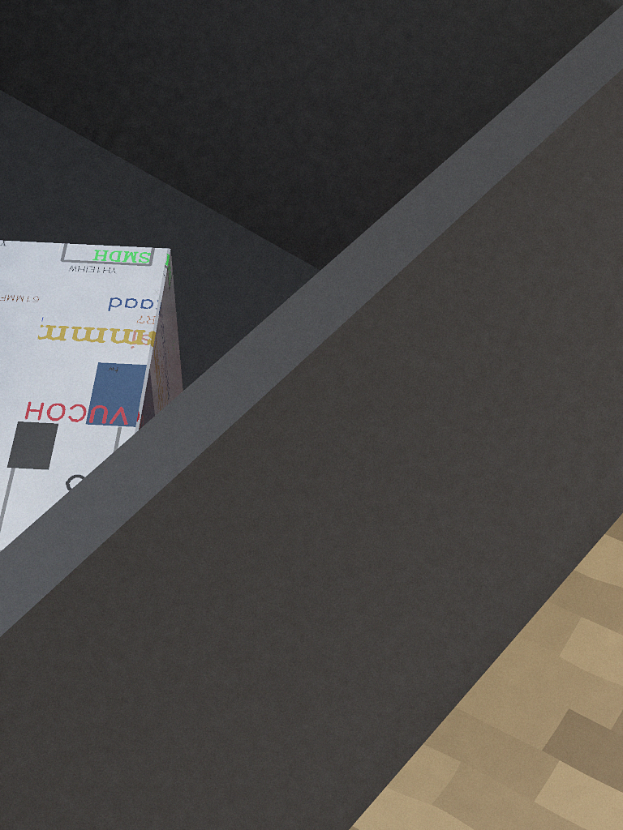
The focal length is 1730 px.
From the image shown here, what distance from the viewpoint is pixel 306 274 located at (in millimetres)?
653

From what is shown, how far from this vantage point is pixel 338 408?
355 mm

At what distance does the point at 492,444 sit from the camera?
44.2 cm

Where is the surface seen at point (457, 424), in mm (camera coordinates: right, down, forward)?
(35, 2, 414)

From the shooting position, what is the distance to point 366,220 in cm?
61.7

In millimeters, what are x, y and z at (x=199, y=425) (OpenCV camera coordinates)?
(-21, 2, 320)

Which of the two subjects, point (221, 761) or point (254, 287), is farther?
point (254, 287)

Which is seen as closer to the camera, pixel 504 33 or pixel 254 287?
pixel 504 33

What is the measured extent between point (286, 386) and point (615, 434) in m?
0.221

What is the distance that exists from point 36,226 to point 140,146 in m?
0.053

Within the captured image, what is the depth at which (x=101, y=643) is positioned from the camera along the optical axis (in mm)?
321

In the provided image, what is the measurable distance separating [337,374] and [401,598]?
114 millimetres

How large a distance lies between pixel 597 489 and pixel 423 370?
17.7cm

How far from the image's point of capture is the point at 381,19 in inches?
21.62

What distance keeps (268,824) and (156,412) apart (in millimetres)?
133

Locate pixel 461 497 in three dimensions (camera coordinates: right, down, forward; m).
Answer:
(0.038, 0.021, 0.442)

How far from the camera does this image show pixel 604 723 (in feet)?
1.739

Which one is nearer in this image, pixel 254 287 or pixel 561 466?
pixel 561 466

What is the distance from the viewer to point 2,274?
1.709 feet

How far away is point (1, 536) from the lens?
1.499 ft

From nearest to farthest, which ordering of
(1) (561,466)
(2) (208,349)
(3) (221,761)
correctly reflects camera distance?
(3) (221,761), (1) (561,466), (2) (208,349)

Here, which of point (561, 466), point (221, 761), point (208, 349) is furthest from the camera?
point (208, 349)

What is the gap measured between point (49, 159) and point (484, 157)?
14.18 inches
